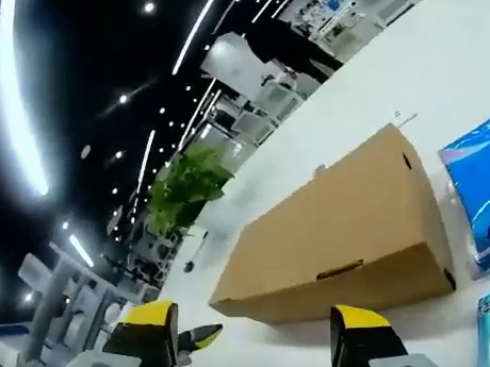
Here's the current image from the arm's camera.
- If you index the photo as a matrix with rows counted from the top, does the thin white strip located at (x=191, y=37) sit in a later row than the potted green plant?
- No
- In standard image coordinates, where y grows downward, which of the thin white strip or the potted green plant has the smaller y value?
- The thin white strip
